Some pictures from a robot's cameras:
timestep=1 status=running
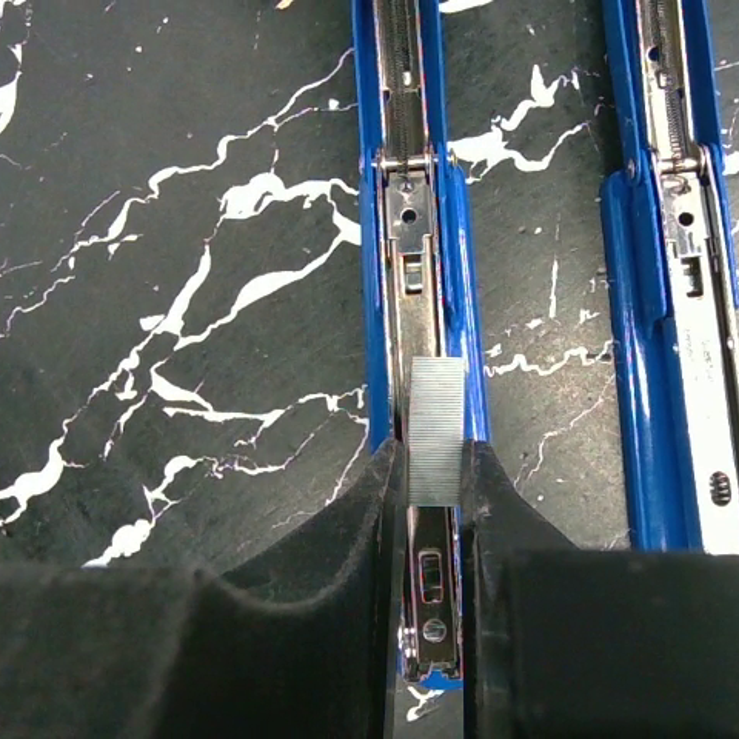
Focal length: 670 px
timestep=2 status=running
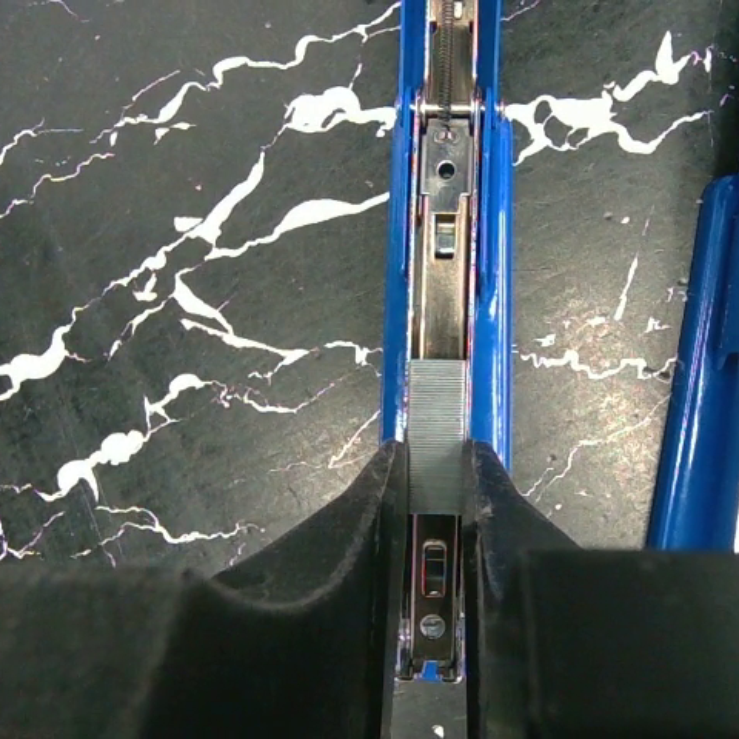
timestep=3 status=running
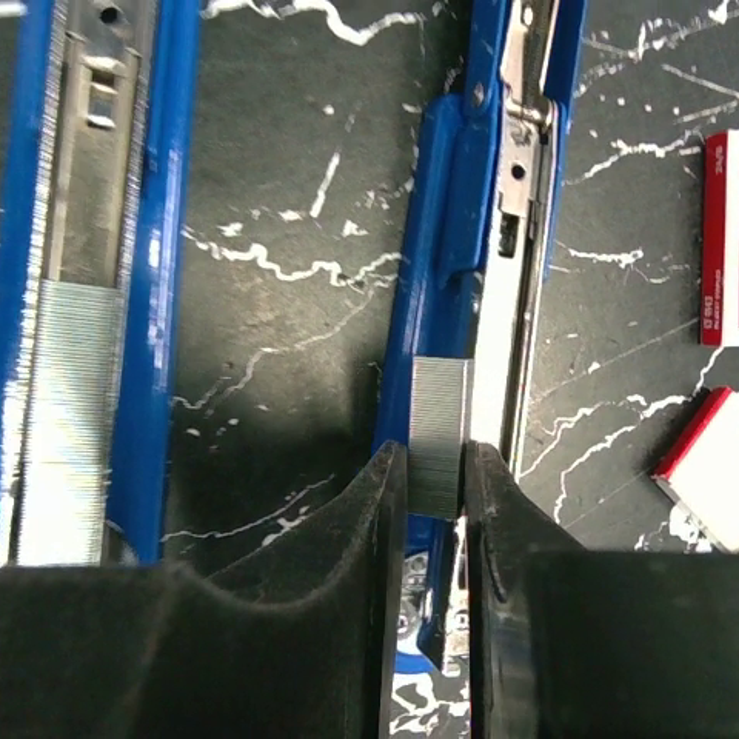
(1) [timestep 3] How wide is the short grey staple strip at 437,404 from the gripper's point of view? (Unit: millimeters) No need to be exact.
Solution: 12 millimeters
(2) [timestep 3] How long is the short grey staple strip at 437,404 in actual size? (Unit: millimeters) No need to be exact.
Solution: 36 millimeters
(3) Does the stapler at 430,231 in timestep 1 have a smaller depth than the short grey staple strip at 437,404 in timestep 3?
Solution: no
